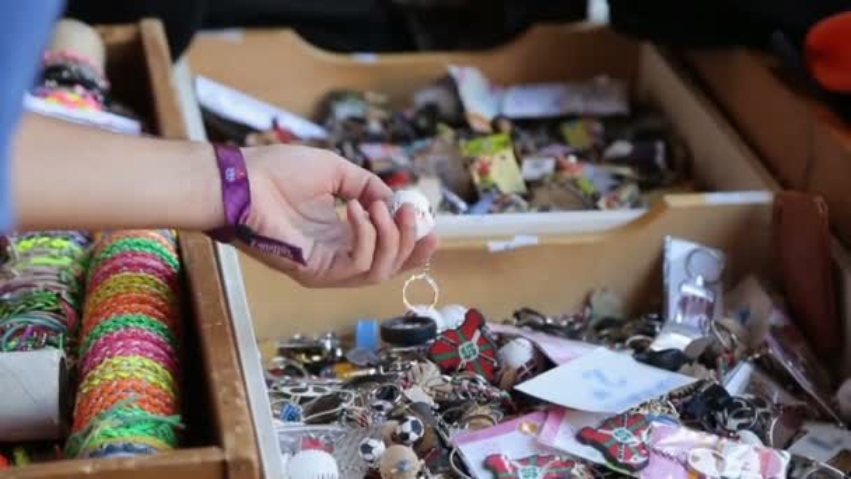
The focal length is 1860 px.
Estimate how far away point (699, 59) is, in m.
1.74
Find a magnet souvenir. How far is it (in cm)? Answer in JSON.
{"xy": [466, 349], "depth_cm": 131.2}
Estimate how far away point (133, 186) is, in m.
1.06
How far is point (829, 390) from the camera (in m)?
1.35
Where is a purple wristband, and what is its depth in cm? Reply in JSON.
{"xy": [242, 207], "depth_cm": 111.5}
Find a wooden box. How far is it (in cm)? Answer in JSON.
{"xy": [508, 63], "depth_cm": 184.6}
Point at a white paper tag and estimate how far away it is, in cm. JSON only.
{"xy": [603, 383], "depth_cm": 126.8}
